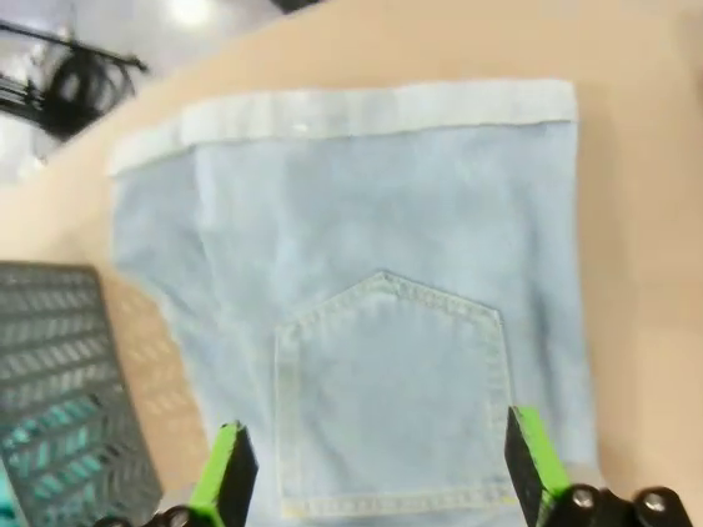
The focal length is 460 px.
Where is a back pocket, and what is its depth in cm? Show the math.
Location: (392, 381)
Endpoints: (390, 273), (396, 513)
Apparent size = sqrt((396 - 390)**2 + (513 - 273)**2) = 240 px
Actual size ~ 12.5 cm
Distance from the camera = focal length * actual size / apparent size = 460 * 12.5 / 240 = 24.0 cm
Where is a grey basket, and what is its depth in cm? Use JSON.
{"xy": [73, 450], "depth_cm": 21.7}
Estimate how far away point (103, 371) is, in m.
0.263
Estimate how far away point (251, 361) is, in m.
0.237
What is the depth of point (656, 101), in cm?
20.7
